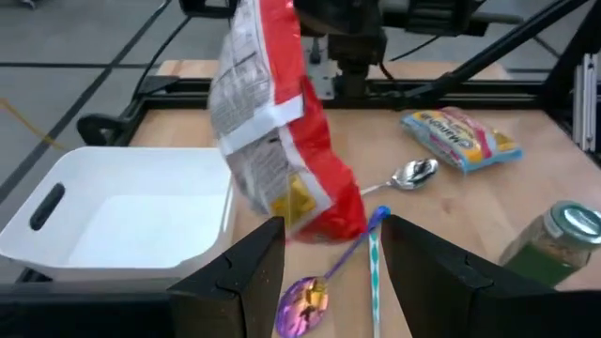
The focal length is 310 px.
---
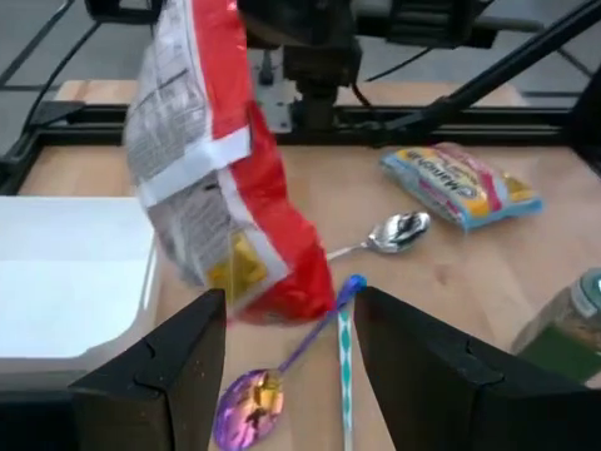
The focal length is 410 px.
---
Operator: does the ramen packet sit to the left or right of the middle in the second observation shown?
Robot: right
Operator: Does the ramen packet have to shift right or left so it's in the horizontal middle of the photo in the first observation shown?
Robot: left
